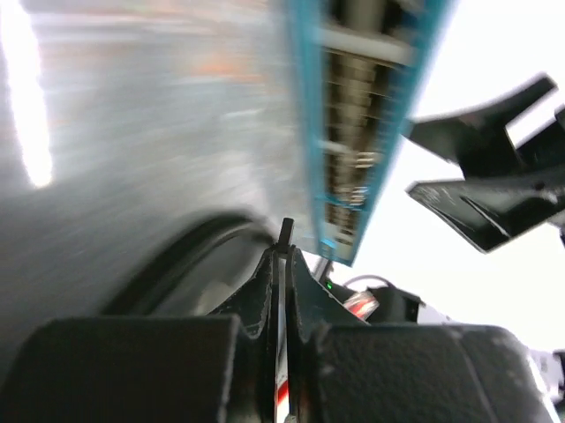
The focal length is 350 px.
depth from camera for the spot at pixel (181, 241)
Answer:
8.6 centimeters
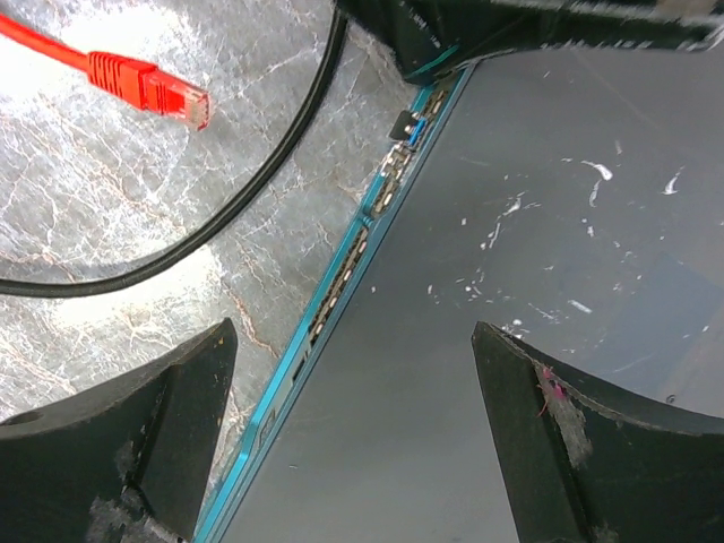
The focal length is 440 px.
depth from camera for the spot at pixel (163, 406)
Answer:
9.5 centimeters
